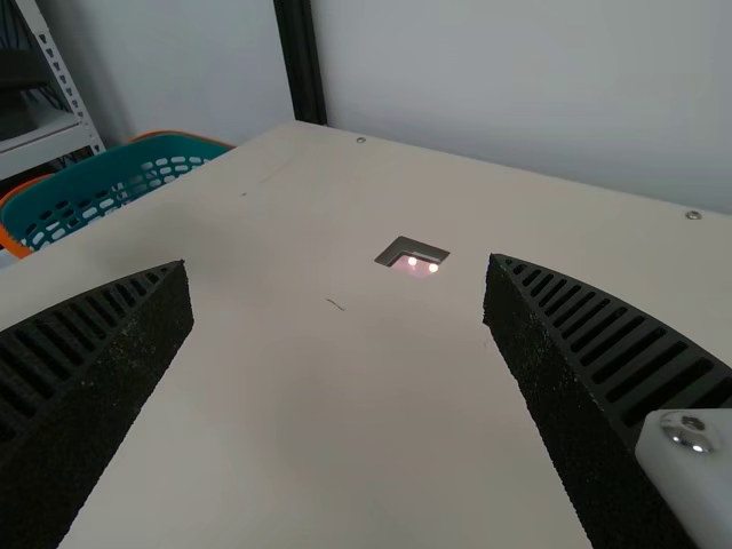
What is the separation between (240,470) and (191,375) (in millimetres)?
101

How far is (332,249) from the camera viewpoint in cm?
48.7

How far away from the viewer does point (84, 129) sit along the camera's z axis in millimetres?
1209

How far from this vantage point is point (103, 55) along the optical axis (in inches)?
42.33

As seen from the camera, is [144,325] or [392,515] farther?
[392,515]

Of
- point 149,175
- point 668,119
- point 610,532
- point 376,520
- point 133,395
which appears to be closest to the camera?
point 610,532

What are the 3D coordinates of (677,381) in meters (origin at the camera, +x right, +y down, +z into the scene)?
(0.051, 0.018, 0.073)

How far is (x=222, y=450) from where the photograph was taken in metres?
0.32

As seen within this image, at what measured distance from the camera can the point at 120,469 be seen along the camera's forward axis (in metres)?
0.32

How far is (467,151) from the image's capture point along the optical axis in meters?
0.66

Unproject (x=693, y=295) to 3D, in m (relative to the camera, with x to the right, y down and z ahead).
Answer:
(0.280, 0.019, 0.380)

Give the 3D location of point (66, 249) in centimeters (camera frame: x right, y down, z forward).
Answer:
(-35.8, -2.9, 53.2)

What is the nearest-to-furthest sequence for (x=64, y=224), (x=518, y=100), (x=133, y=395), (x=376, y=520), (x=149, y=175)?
(x=133, y=395) → (x=376, y=520) → (x=518, y=100) → (x=64, y=224) → (x=149, y=175)

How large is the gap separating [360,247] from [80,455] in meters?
0.41

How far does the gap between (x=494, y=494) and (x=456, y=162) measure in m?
0.44

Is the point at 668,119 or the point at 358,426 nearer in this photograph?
the point at 358,426

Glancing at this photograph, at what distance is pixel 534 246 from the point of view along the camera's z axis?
1.493ft

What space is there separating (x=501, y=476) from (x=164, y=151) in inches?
29.50

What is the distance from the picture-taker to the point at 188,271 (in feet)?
1.57

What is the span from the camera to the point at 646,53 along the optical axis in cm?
47.1

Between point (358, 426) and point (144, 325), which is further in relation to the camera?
point (358, 426)

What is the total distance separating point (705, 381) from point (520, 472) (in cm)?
24.3

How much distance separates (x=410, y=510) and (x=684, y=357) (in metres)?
0.24
